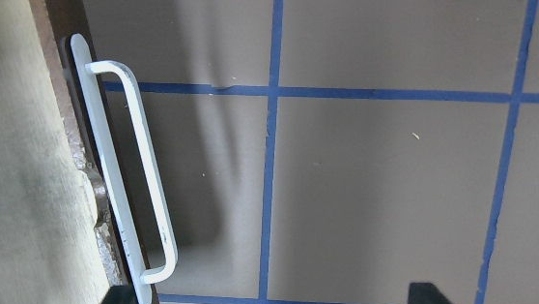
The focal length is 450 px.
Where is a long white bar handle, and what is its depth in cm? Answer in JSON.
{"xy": [89, 69], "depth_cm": 30.6}
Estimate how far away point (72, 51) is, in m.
0.297
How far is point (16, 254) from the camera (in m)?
0.387
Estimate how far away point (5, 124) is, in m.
0.363
